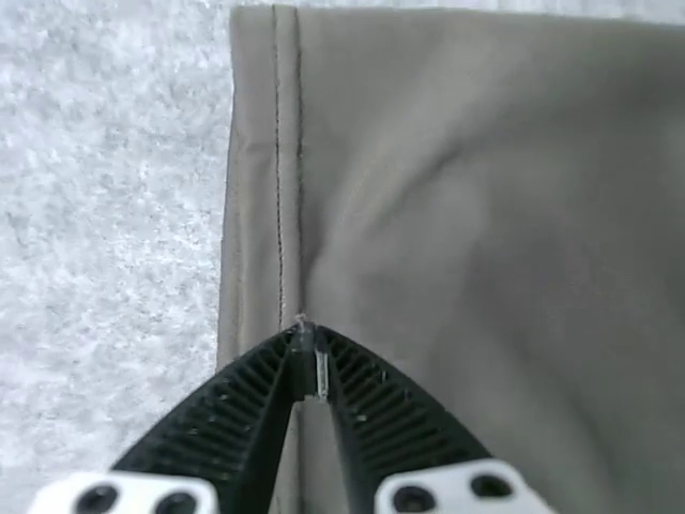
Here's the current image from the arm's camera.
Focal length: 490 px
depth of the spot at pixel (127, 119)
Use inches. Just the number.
6.0
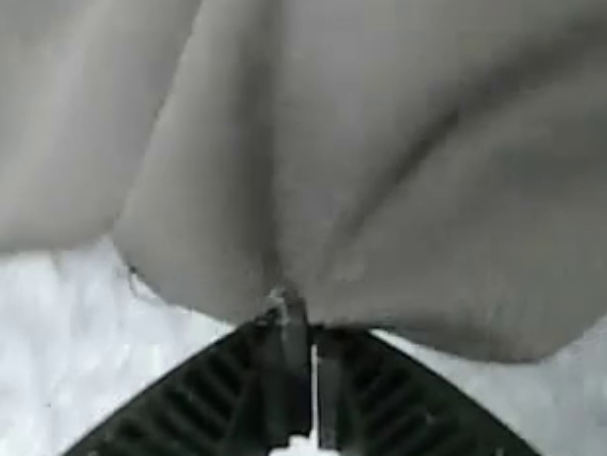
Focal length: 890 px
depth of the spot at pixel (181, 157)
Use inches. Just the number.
5.9
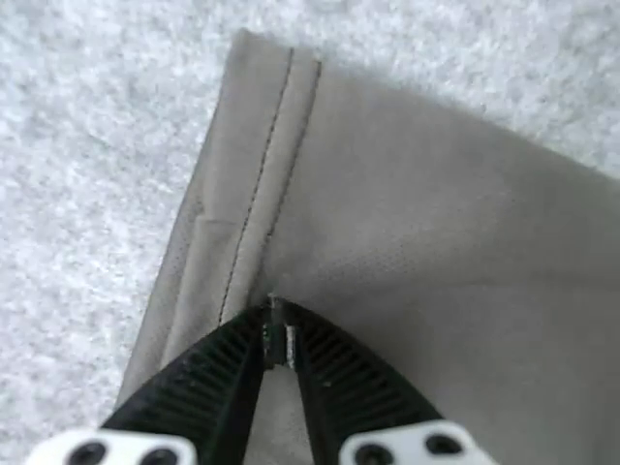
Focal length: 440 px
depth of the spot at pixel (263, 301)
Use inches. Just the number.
4.6
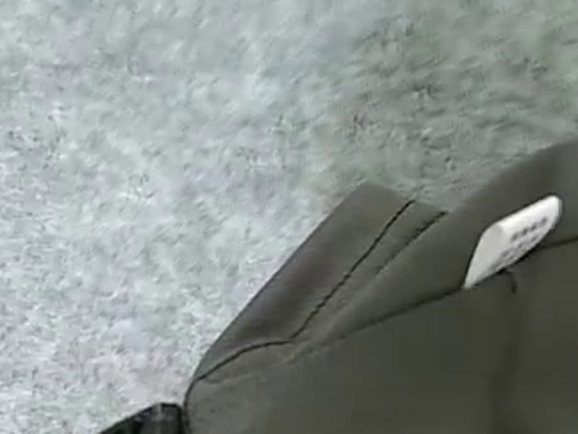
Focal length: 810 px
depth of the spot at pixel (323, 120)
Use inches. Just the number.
7.4
